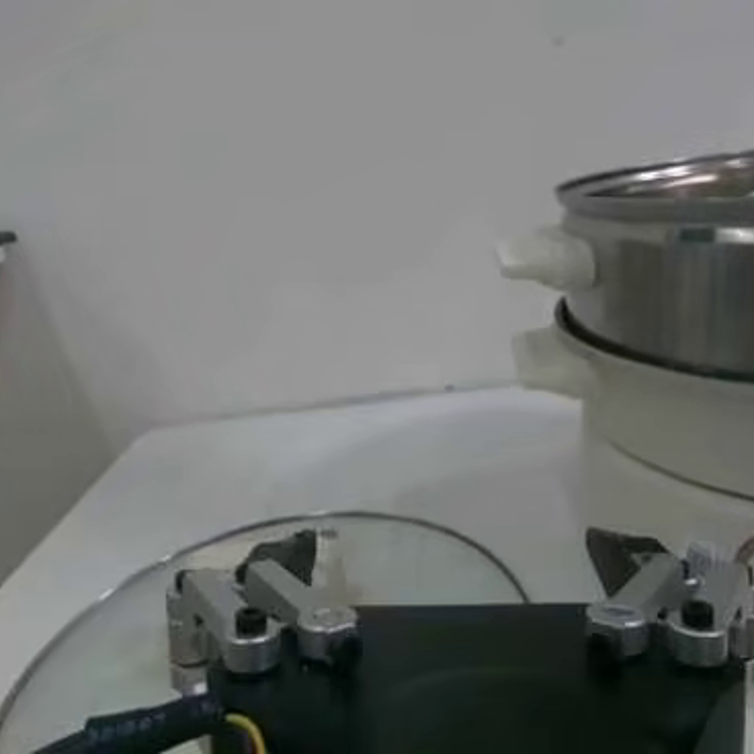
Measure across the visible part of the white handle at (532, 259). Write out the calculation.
Real size ≈ 4.8 cm
Edge pixels: (498, 259), (595, 259)
Size in the image = 595 - 498 = 97 px
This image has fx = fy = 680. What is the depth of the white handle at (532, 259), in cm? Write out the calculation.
Distance = focal length × real size / size in the image = 680 × 4.8 / 97 = 33.6 cm
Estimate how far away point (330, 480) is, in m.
0.56
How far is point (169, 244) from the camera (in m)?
0.66
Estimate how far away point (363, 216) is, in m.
0.65
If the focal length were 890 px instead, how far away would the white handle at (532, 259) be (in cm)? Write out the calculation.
Distance = focal length × real size / size in the image = 890 × 4.8 / 97 = 44.0 cm
